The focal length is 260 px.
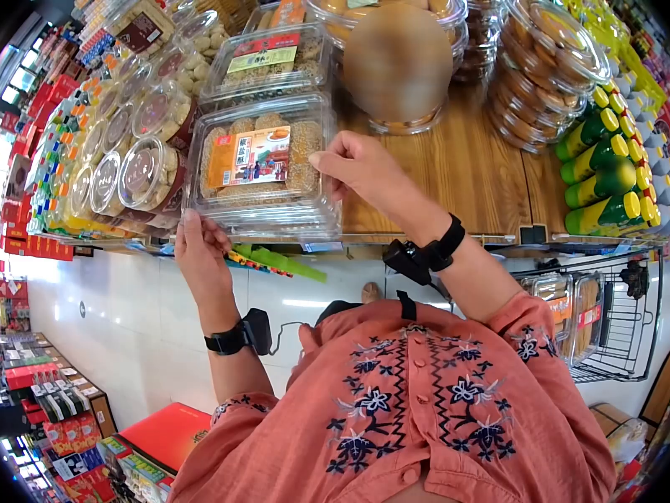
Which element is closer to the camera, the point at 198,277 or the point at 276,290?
the point at 198,277

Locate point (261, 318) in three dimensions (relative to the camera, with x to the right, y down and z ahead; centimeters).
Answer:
(-10.5, 9.5, 35.0)

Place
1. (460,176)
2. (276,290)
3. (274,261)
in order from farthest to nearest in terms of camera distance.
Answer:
(276,290)
(274,261)
(460,176)

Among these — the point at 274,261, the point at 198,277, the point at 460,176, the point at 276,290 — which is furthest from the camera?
the point at 276,290

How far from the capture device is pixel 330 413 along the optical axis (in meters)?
0.19

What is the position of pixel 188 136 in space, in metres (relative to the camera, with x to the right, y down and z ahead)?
(-0.248, -0.194, 0.353)

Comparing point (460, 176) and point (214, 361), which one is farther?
point (460, 176)

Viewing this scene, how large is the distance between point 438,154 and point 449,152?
0.100ft

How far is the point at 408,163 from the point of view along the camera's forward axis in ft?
1.80

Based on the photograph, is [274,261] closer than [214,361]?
No

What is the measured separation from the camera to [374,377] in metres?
0.22

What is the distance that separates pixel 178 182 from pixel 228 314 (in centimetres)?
20.8

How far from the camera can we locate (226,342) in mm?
331

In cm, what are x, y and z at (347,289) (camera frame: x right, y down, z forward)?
(6.5, 20.4, 136.9)

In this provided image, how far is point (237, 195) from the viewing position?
1.060 ft

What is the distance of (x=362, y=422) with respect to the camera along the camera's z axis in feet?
0.56

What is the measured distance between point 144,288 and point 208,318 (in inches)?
67.72

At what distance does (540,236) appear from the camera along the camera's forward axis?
49.4cm

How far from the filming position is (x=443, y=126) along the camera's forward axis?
54.1 cm

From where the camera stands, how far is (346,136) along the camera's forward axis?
290 millimetres

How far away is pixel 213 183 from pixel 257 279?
3.926 ft

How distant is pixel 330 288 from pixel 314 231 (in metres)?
0.85

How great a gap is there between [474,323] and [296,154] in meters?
0.31
